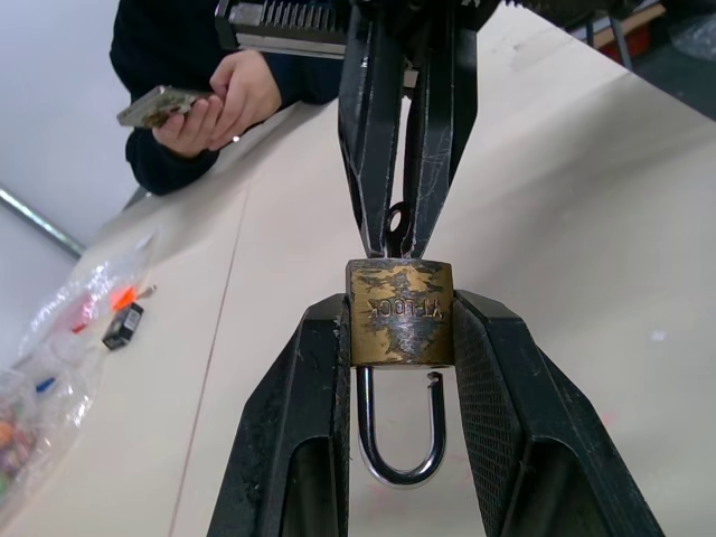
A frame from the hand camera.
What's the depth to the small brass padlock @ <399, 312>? about 9.9 centimeters
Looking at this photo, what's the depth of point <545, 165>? about 29.4 centimeters
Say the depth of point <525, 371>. about 6.8 centimeters
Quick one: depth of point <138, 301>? about 54.2 centimeters
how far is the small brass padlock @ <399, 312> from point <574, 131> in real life about 26.7 centimeters
